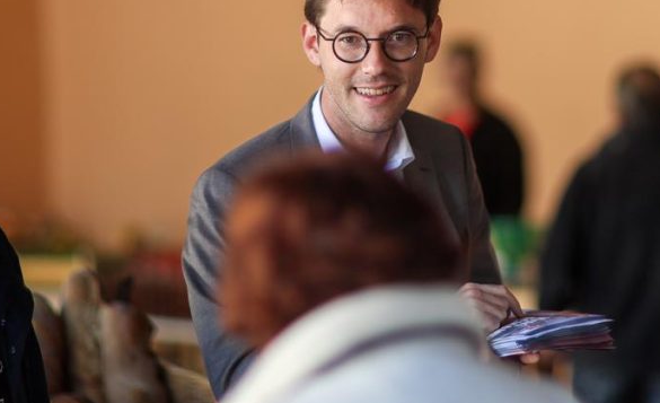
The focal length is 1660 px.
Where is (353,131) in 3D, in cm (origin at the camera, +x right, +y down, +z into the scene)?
(3, -9, 219)

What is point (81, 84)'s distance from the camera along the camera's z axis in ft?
36.7

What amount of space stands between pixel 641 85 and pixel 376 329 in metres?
4.10

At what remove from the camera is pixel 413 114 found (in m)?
2.39

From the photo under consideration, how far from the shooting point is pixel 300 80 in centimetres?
946

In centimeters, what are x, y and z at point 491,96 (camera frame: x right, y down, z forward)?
(81, -53, 836)

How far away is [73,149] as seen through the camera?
11.3 metres

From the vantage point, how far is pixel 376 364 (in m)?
1.24

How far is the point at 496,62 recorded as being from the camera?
8340 mm

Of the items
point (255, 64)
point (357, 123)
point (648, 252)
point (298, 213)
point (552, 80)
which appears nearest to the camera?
point (298, 213)

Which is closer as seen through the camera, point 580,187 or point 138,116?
point 580,187

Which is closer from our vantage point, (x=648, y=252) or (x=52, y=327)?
(x=52, y=327)

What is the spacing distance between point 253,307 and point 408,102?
94 cm

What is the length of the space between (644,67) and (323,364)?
4.25m

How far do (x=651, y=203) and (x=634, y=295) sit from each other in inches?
11.5

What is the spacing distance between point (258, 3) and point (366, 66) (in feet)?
25.6

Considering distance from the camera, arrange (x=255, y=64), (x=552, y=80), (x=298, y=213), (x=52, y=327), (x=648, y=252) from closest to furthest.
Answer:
1. (x=298, y=213)
2. (x=52, y=327)
3. (x=648, y=252)
4. (x=552, y=80)
5. (x=255, y=64)

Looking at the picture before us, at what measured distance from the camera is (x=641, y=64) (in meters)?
5.51

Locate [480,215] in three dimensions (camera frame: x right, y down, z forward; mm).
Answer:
(218, 20, 2417)

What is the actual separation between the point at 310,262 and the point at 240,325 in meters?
0.08

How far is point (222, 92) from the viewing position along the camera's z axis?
10022 millimetres

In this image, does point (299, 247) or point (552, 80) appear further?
point (552, 80)

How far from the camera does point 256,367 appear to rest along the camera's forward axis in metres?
1.30
